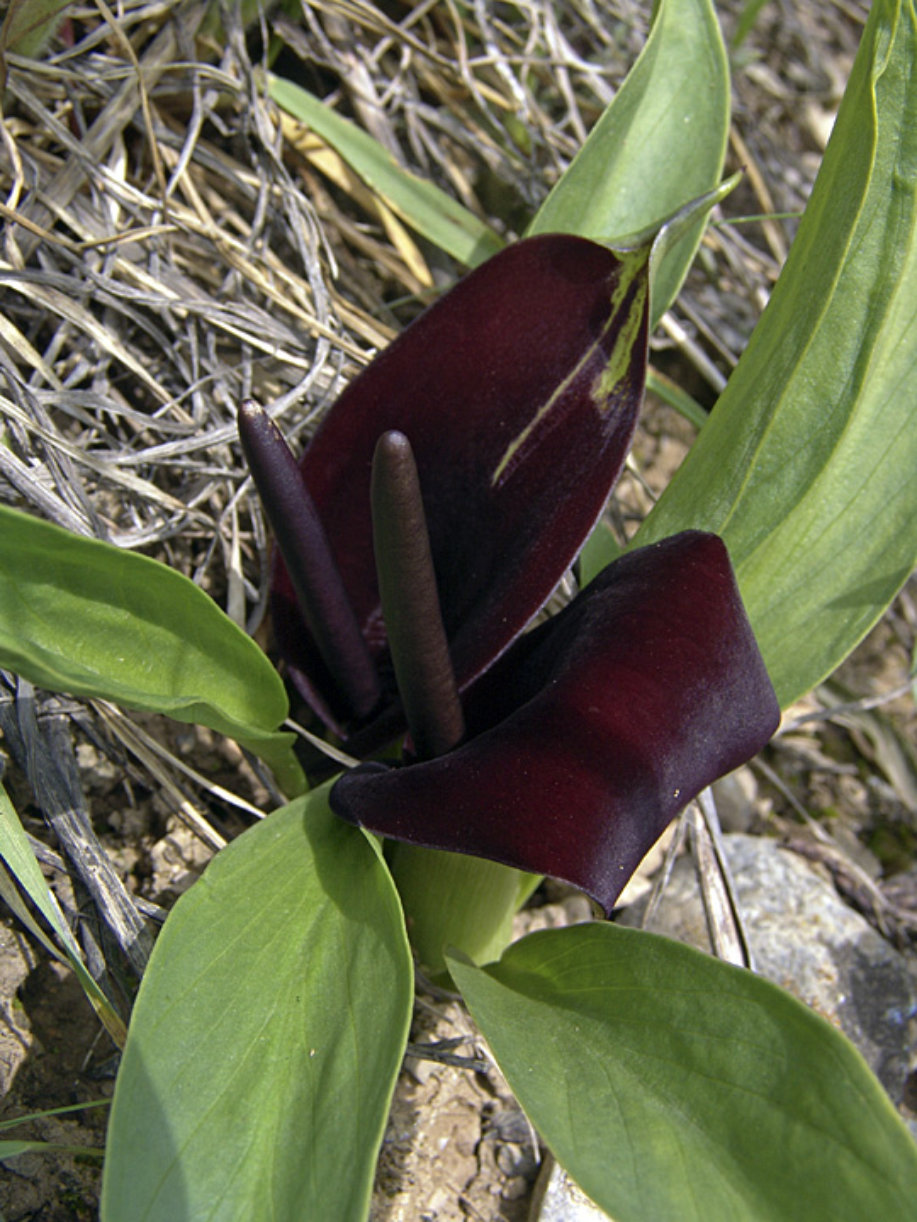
In reality, the green stem at pixel (457, 903) is twenty-six millimetres wide.
Out of the spathe lower lip at pixel (593, 728) and the small stone at pixel (807, 949), the one further from the camera is the small stone.
